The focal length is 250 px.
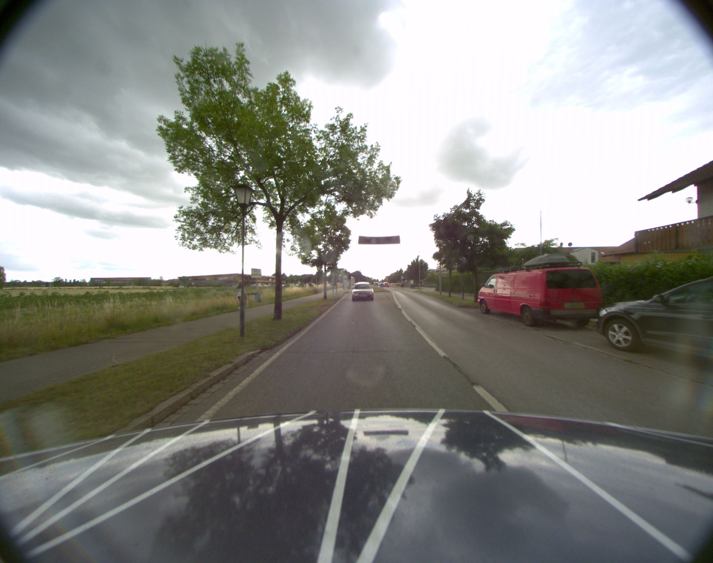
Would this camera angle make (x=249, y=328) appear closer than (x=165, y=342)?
No

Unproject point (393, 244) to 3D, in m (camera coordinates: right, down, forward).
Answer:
(3.74, -4.20, 26.29)

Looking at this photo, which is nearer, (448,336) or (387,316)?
(448,336)

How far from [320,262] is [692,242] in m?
20.1

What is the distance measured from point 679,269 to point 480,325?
647 centimetres

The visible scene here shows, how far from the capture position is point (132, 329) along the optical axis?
8866mm

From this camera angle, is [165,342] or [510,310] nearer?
[165,342]

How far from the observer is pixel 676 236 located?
11.5 meters

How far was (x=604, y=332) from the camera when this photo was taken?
5.63 m

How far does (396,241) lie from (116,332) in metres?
22.5

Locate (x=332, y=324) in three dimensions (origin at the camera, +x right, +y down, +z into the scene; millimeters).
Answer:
(-1001, 1583, 9765)

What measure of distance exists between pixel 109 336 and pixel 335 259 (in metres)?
13.3

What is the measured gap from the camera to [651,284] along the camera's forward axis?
351 inches

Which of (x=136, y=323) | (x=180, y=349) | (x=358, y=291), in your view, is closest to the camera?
(x=180, y=349)

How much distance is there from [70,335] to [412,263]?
50520 millimetres

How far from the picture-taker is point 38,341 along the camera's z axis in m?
6.38

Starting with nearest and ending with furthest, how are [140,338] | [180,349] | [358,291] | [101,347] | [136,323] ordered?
[180,349] < [101,347] < [140,338] < [136,323] < [358,291]

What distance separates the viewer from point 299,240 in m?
12.2

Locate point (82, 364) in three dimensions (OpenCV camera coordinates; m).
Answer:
(-6.05, 1.76, 5.50)

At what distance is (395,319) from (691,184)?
14903mm

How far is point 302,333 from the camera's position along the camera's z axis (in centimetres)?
832

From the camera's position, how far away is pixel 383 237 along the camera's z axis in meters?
26.1

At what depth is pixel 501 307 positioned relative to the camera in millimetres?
9850
